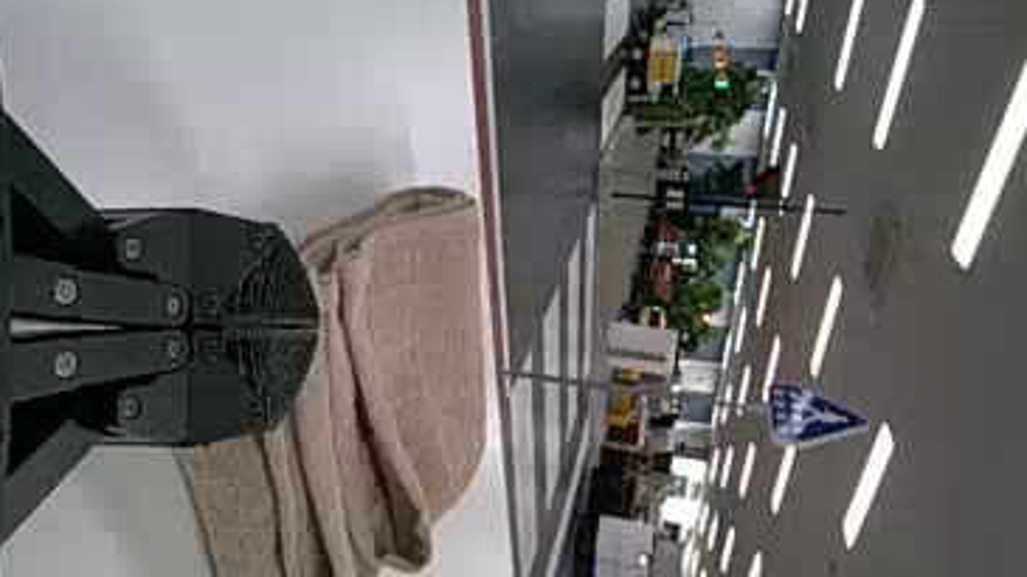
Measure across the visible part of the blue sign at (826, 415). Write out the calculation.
True span ≈ 46.9 cm
Endpoints: (769, 415), (859, 415)
Span in the image = 859 − 769 = 90 px
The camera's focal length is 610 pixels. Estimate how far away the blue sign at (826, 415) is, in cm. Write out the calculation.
Distance from the camera = focal length × true span / span in the image = 610 × 46.9 / 90 = 317.9 cm
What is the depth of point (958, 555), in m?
3.449
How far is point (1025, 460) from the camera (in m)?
2.929
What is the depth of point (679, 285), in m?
11.759
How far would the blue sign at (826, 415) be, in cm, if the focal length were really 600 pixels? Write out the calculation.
Distance from the camera = focal length × true span / span in the image = 600 × 46.9 / 90 = 312.7 cm
